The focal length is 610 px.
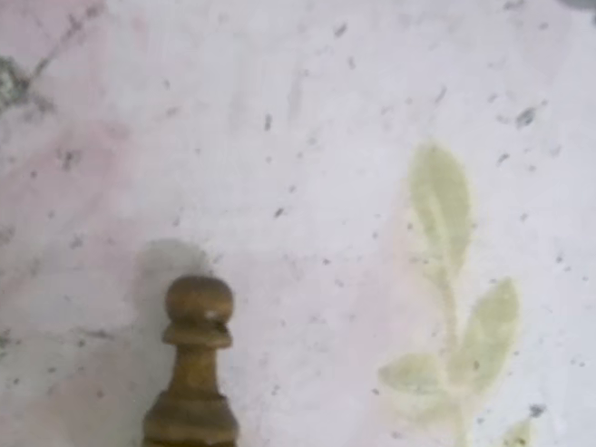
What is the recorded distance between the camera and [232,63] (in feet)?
0.321

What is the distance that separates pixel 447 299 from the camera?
127 mm

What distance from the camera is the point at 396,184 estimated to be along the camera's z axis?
0.117 metres

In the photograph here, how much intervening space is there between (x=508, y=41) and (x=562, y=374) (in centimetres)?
7.1

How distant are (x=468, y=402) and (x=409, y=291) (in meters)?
0.030

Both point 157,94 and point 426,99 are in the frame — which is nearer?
point 157,94

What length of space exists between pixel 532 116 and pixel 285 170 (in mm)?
54

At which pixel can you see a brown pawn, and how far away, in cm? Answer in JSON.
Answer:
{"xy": [190, 374], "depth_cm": 9.3}

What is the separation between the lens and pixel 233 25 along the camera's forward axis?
0.319 ft

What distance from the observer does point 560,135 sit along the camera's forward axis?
135mm

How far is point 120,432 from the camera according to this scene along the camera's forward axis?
9.6 cm

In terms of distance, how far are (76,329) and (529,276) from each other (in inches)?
3.70

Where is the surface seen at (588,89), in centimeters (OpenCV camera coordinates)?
(5.5, -2.4, 13.7)

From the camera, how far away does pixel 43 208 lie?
8.6cm

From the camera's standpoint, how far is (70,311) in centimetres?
9.0

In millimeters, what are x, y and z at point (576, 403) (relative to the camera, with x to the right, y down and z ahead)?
(63, 40, 152)

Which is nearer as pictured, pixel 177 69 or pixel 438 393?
pixel 177 69
